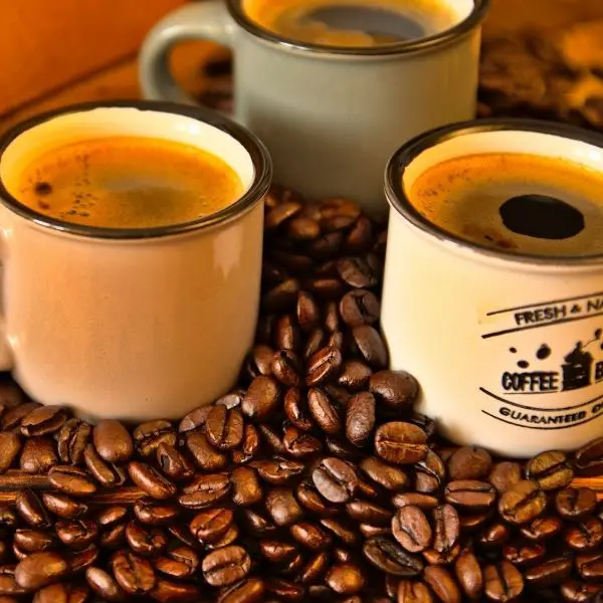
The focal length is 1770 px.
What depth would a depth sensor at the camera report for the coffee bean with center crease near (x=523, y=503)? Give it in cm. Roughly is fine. 38 cm.
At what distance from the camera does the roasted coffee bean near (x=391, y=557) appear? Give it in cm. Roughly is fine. 37 cm.
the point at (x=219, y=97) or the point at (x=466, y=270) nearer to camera The point at (x=466, y=270).
